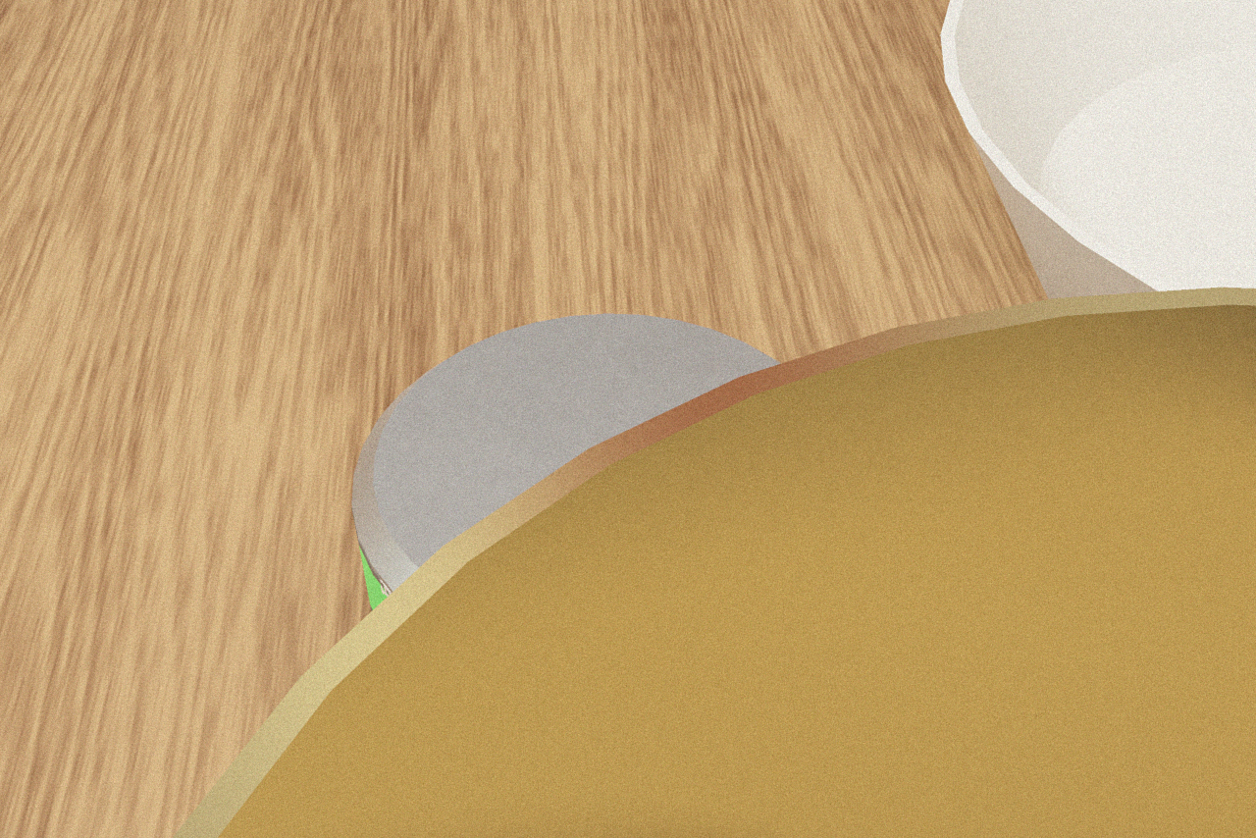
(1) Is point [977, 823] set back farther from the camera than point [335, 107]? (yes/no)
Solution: no
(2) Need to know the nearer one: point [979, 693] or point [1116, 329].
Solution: Pretty sure it's point [1116, 329].
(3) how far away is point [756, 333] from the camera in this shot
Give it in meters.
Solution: Roughly 0.344 m.
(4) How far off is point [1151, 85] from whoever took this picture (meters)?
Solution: Point [1151, 85] sits about 0.413 m away.
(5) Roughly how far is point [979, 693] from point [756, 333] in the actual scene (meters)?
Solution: That's roughly 0.159 m.
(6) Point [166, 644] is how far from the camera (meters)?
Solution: Estimated at 0.280 m.
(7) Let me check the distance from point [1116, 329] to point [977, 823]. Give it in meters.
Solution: It comes to 0.082 m.
